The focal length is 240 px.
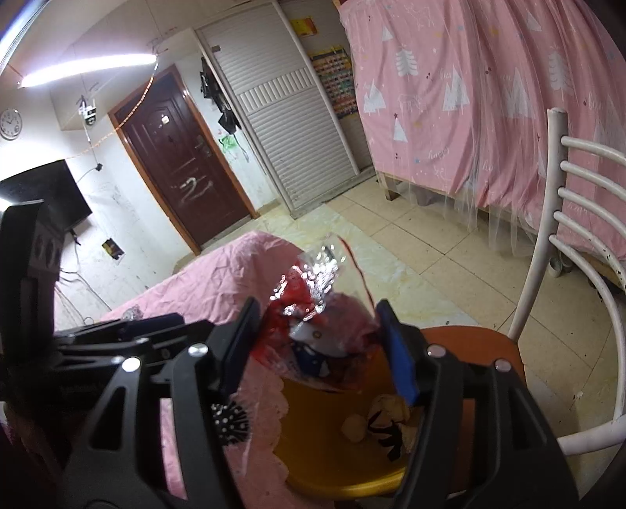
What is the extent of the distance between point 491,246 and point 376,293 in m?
0.645

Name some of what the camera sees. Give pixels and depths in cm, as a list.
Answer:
- bin (324, 450): 30.5 cm

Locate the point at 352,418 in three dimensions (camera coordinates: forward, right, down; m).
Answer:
(0.362, 0.066, 0.321)

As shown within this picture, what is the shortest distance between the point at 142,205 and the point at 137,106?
1.129 metres

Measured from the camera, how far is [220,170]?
237.8 centimetres

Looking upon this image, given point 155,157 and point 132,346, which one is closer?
point 132,346

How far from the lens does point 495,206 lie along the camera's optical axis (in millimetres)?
833

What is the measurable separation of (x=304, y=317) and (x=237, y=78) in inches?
82.04

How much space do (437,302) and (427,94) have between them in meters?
1.022

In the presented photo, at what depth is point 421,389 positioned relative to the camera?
6.2cm

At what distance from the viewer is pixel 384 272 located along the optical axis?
1.262m

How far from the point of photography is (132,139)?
183.9cm

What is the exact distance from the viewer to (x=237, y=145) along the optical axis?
7.510 feet

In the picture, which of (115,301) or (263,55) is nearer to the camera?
(115,301)

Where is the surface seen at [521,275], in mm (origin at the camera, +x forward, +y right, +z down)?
(817, 956, 136)

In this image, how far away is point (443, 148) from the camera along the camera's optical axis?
3.365ft

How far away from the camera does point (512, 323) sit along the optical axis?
0.350 metres

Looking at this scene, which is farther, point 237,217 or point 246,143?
point 237,217
